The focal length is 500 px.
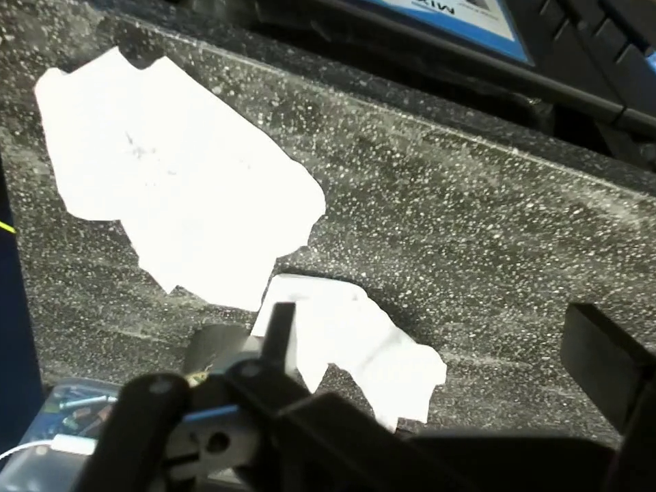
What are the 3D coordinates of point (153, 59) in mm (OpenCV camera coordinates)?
(-96, -103, 279)

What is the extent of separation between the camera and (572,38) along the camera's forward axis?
1.811 feet

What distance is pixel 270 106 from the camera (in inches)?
11.55

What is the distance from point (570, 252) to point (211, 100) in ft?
0.863

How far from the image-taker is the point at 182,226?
0.365 metres

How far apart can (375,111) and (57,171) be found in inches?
8.24

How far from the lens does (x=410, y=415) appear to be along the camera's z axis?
0.416 meters

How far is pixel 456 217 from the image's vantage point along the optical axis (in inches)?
13.41

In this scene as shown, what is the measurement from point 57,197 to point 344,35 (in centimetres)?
27.0

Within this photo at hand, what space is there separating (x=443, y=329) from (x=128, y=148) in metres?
0.281

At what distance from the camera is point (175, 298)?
42.8 centimetres

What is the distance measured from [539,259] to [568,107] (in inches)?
7.26

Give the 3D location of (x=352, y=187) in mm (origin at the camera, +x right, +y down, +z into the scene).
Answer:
(16, -38, 330)

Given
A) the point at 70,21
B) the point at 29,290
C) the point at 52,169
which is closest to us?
the point at 70,21

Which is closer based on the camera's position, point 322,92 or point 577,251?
point 322,92

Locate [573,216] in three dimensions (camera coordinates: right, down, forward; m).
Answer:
(0.163, -0.020, 0.330)

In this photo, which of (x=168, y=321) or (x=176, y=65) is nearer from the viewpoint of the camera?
(x=176, y=65)

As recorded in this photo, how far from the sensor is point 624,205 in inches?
12.52

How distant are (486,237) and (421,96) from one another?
0.362 ft

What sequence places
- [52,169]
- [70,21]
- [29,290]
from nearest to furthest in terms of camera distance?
[70,21]
[52,169]
[29,290]

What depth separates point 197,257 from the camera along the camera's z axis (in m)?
0.388

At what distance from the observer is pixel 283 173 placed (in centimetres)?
32.6

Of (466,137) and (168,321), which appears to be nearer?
(466,137)
